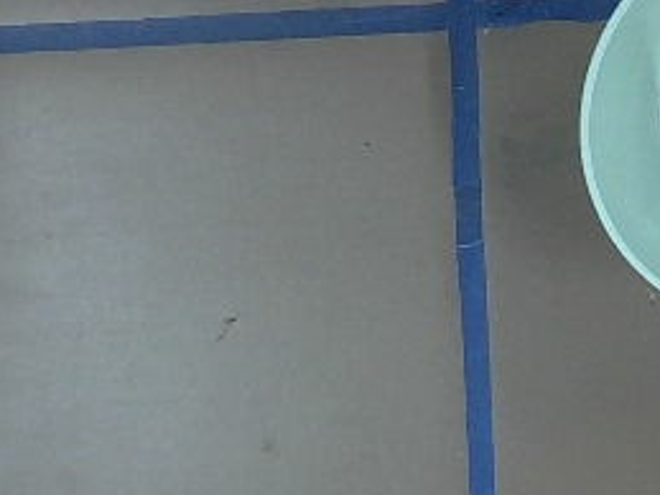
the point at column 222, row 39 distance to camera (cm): 44.1
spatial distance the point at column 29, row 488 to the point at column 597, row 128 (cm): 26.6
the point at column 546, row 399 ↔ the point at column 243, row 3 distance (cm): 18.6
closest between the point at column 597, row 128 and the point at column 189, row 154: point at column 597, row 128
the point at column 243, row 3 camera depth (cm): 43.8
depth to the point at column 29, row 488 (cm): 48.4
